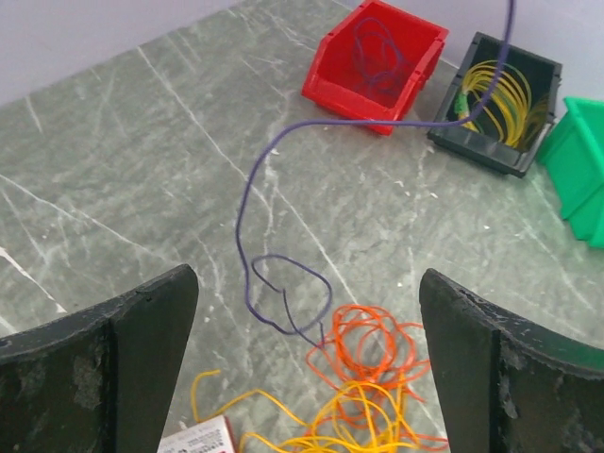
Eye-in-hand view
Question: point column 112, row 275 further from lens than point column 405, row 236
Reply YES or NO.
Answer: NO.

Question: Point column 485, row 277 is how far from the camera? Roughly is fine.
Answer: 0.40 m.

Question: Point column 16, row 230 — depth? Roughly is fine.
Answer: 0.38 m.

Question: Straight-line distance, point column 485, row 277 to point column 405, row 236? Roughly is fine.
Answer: 0.09 m.

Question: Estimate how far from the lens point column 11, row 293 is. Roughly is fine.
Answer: 0.34 m.

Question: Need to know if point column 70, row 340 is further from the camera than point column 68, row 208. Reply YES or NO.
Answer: NO.

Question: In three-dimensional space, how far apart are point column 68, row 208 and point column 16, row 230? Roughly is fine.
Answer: 0.05 m.

